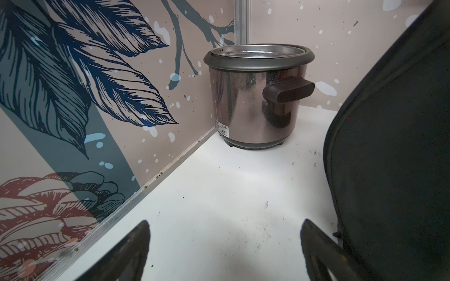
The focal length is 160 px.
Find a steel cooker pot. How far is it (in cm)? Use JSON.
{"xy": [260, 86], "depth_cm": 25.0}
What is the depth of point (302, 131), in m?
0.399
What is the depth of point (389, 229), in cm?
13.0
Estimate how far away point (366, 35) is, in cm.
39.0
